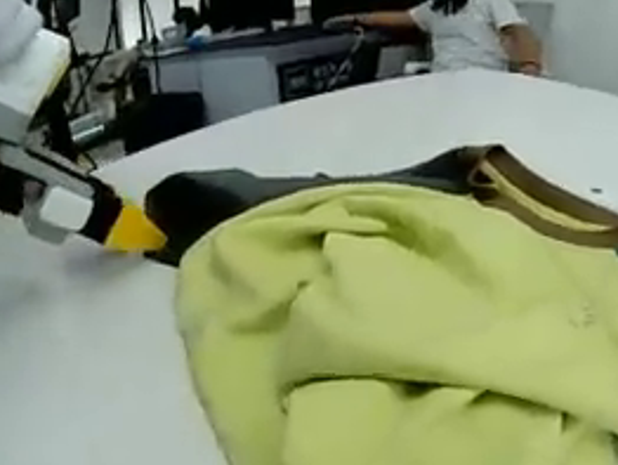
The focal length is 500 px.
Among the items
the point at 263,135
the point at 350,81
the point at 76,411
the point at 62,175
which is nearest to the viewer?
the point at 76,411

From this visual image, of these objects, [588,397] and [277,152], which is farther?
[277,152]

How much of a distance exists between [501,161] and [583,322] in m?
0.187

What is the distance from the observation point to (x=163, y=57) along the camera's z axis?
2.541 meters

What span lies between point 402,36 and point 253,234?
7.179 ft

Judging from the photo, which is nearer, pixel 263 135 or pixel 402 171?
pixel 402 171

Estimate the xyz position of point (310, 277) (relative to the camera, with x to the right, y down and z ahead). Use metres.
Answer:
(0.001, 0.021, 0.237)

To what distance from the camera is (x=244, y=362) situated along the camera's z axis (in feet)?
0.671

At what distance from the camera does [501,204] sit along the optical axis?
0.316 m

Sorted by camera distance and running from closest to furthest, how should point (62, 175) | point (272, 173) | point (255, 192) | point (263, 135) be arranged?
point (62, 175), point (255, 192), point (272, 173), point (263, 135)

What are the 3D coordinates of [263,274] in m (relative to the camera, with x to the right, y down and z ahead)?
(-0.023, 0.021, 0.246)

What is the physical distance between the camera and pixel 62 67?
25.2cm

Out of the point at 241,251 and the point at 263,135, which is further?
the point at 263,135

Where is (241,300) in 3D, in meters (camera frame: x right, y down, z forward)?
(-0.032, 0.032, 0.237)

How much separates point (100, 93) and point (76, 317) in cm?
462.6

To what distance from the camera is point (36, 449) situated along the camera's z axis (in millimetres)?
180

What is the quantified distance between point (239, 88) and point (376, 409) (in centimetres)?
220.6

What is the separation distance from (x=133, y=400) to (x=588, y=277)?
230mm

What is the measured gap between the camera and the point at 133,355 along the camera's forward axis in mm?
229

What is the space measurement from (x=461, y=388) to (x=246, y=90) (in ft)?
7.111

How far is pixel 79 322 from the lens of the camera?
26.5cm

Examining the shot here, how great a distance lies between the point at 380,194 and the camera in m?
0.319

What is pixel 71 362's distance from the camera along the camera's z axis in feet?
0.763
